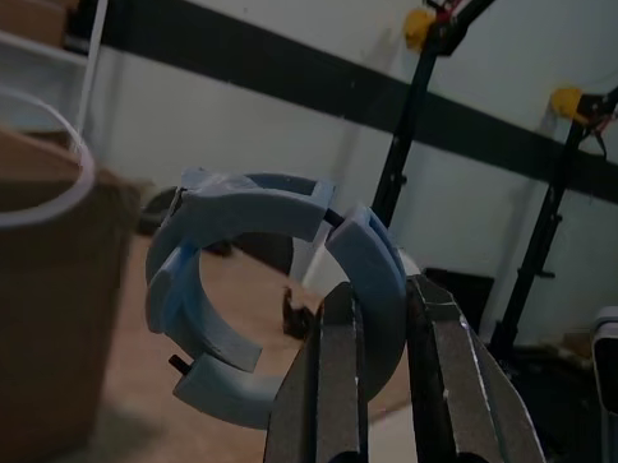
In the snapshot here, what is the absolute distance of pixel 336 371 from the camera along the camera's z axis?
0.074 m

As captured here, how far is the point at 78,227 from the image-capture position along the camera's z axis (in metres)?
0.255

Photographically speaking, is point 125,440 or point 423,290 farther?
point 125,440

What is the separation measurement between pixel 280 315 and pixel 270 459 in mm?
553

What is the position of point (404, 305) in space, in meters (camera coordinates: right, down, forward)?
(0.018, 0.014, 0.098)

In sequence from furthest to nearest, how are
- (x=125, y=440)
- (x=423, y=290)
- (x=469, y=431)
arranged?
(x=125, y=440), (x=423, y=290), (x=469, y=431)

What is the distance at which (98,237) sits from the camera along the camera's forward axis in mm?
268

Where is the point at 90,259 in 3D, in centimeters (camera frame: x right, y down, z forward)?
(-11.1, 1.4, 26.9)

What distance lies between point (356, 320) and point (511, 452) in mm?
31

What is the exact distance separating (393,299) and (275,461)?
4.0 cm

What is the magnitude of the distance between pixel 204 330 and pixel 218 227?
1.13 inches

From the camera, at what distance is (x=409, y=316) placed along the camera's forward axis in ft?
0.313

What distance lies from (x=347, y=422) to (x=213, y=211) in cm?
5.2

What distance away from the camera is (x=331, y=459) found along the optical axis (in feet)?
0.204

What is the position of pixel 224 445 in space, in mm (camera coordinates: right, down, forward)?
(-60, 153, 376)

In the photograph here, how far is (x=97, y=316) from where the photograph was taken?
294mm

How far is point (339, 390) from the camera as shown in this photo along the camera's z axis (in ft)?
0.232

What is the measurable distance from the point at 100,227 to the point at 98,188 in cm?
2.0

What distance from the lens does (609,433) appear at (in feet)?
0.758

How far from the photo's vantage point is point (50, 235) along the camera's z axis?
0.244 m

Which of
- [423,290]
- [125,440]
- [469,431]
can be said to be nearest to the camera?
[469,431]
